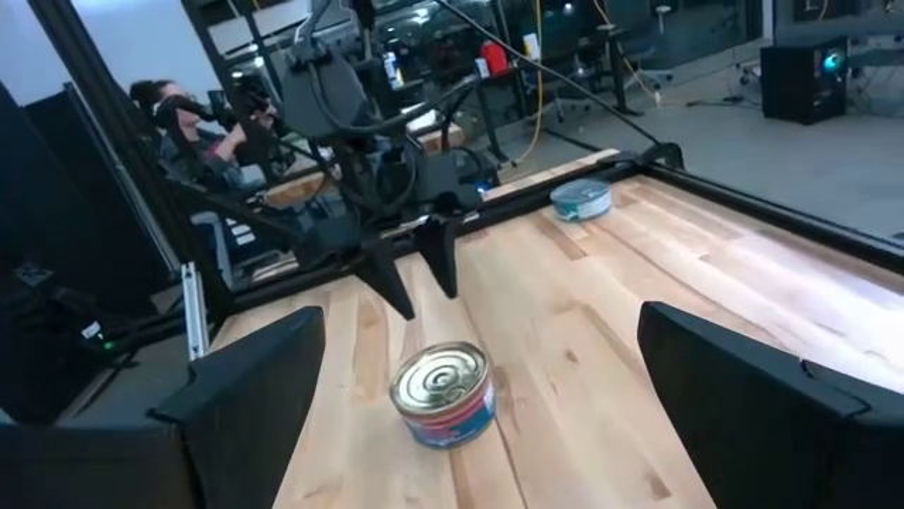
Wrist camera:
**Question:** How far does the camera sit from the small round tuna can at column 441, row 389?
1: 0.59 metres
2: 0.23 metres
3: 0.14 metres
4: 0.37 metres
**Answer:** 4

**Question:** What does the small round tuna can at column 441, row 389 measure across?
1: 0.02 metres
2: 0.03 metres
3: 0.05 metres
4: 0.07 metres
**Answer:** 4

